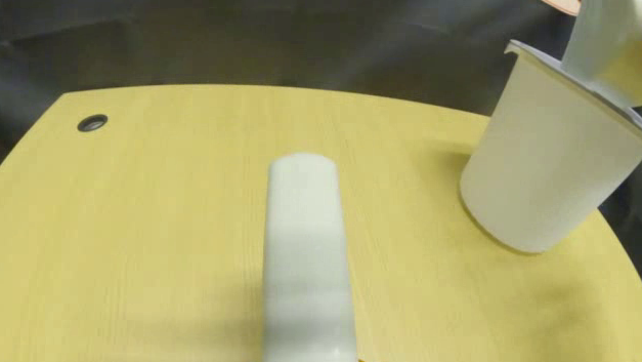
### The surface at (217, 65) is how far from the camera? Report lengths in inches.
23.8

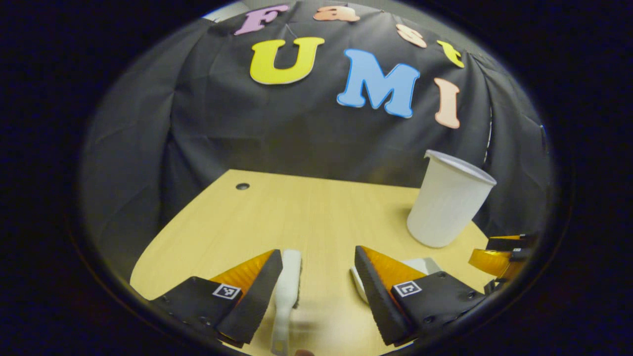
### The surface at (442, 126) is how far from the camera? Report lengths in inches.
17.3

